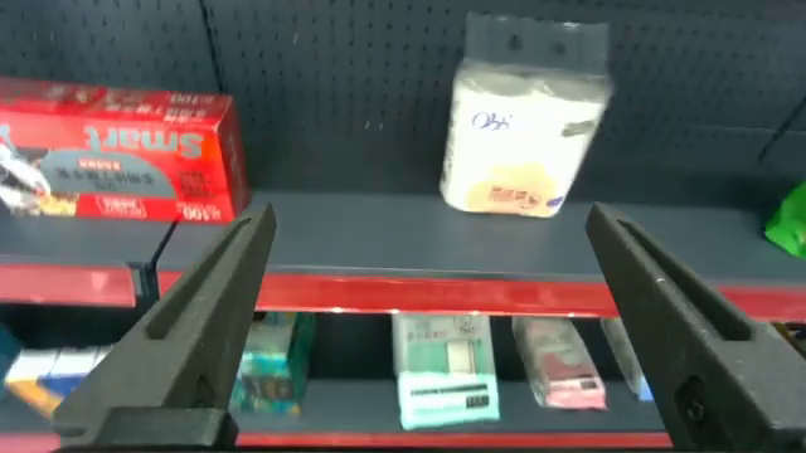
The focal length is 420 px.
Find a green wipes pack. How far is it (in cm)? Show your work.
Location: (443, 344)
Opposite edges: (397, 373), (493, 362)
Span in the image = √((493 − 397)² + (373 − 362)²) = 97 px
Physical span ≈ 17.3 cm
Distance from the camera = focal length × physical span ÷ span in the image = 420 × 17.3 ÷ 97 = 74.9 cm
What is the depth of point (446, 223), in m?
0.499
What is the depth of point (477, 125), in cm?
44.1
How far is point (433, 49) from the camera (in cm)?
58.7
